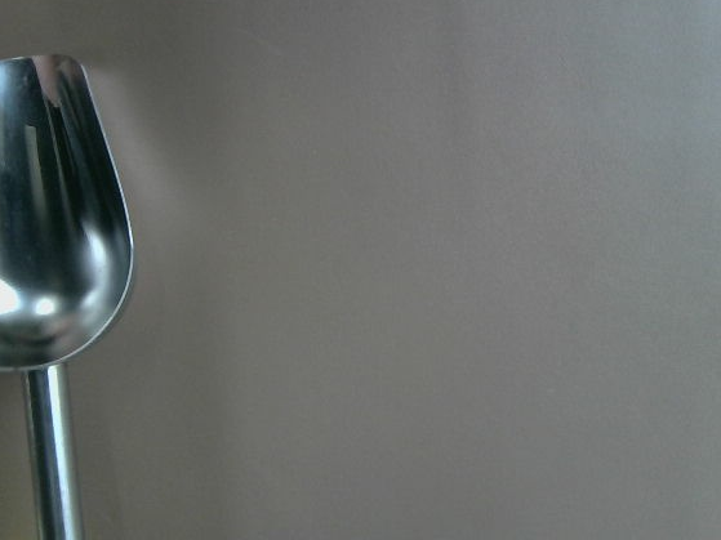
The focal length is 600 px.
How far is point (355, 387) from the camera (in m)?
0.316
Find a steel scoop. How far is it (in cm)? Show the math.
Position in the image: (34, 227)
Edge pixels: (35, 57), (35, 489)
Span in the image = 489 - 57 = 432 px
Physical span ≈ 19.8 cm
Distance from the camera = focal length × physical span / span in the image = 600 × 19.8 / 432 = 27.5 cm
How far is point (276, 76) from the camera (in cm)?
29.8
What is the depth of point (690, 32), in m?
0.304
